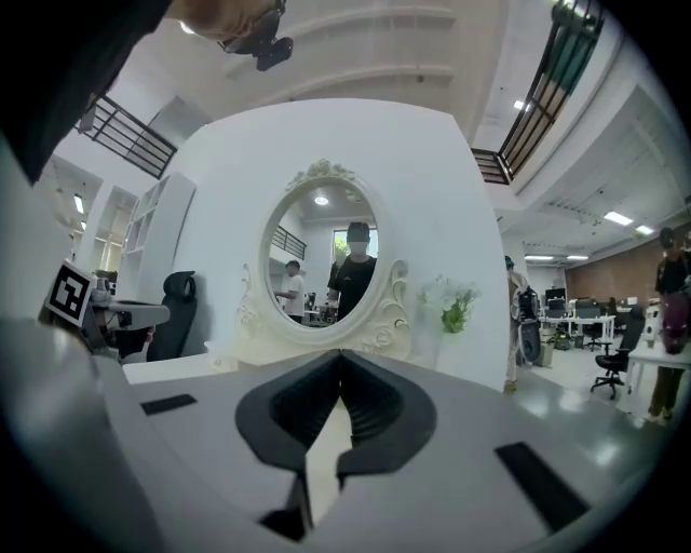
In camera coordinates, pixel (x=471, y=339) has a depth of 39.8 cm.
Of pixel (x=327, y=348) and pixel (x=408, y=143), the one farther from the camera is pixel (x=408, y=143).
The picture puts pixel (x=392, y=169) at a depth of 56.9 cm.
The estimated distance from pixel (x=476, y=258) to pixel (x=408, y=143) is 56.8 cm.
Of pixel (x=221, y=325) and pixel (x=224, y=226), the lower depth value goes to pixel (x=221, y=325).
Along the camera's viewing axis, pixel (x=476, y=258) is 44.5 cm out.
